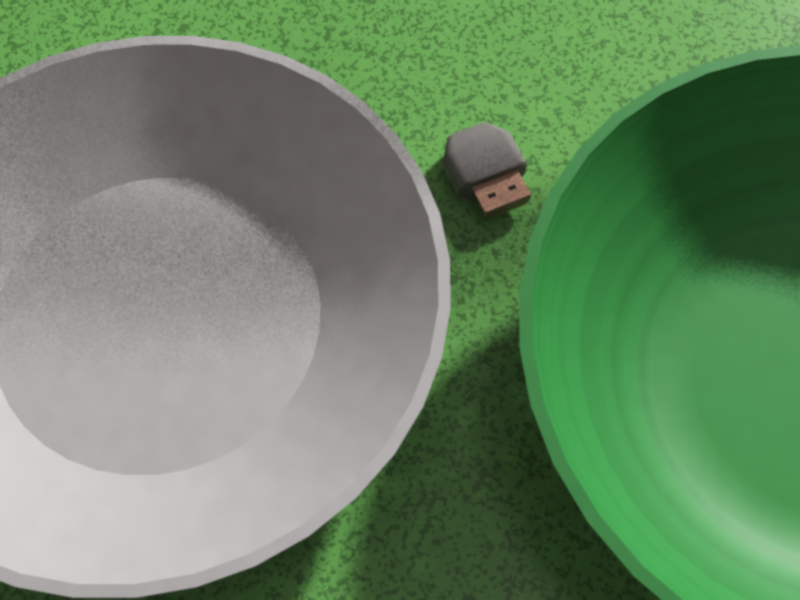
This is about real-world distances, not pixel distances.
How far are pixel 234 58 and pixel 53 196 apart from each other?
63 mm

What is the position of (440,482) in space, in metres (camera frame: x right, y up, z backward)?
(0.010, -0.046, -0.282)

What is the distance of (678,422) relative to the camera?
0.933 ft

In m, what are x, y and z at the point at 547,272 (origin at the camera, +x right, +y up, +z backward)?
(0.035, 0.007, -0.272)

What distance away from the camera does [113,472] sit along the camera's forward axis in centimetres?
28.0

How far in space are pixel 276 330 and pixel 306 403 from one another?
0.91 inches

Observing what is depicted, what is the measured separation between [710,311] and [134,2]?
0.645ft

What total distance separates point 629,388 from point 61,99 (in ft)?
0.565

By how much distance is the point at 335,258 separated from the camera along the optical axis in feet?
0.990

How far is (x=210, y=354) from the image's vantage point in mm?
294

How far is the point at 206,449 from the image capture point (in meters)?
0.282

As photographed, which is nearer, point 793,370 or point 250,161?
point 793,370

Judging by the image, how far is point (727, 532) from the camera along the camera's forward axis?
269 millimetres

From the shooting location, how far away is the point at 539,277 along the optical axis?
0.878 ft

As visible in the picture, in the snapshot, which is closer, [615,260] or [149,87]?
[615,260]

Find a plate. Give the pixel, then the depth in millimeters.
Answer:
(200, 311), 299 millimeters

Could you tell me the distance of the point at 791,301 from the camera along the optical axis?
299mm
